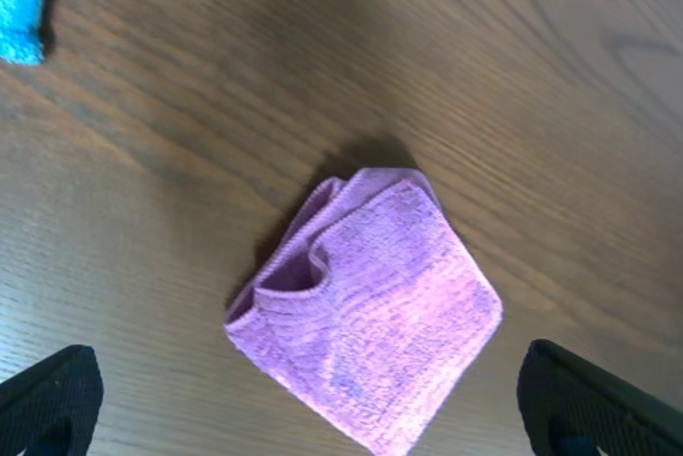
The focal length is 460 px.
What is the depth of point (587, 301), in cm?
38.2
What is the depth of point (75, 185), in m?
0.228
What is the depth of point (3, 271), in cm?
21.5
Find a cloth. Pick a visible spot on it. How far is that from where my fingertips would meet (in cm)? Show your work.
Where the fingertips would meet: pixel (297, 365), depth ≈ 9.5 cm
Cloth: pixel (364, 315), depth ≈ 26.3 cm
Forward = object depth - fingertip depth = 26.3 - 9.5 = 16.8 cm
Right of the fingertips ≈ 3.7 cm
Down from the fingertips ≈ 3.1 cm
Straight-line distance = √(forward² + right² + down²) = √(16.8² + 3.7² + 3.1²) = 17.5 cm
